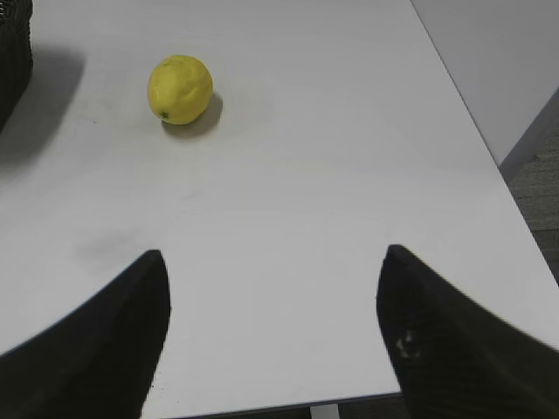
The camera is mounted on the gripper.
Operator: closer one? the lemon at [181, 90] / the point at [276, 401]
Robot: That would be the point at [276, 401].
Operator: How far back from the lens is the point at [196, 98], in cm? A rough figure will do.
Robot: It's 40 cm away.
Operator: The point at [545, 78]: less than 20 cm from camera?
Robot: no
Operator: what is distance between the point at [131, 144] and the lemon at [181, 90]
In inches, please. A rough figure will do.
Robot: ~3 in
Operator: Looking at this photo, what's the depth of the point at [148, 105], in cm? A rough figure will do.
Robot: 45 cm, roughly.
